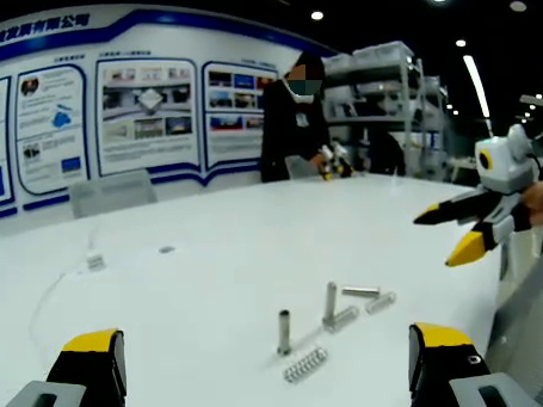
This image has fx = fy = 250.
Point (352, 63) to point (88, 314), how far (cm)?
The straight-line distance between point (352, 63) and point (88, 314) is 288.7 centimetres.
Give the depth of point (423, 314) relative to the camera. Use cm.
In camera coordinates, point (423, 314) has a depth of 28.3 centimetres.
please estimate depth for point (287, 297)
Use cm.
The depth of point (287, 297) is 35.9 centimetres.
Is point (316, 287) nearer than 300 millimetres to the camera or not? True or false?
false
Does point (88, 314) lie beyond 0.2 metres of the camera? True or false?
true
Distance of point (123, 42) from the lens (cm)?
Point (123, 42) is at a depth of 161.2 centimetres.
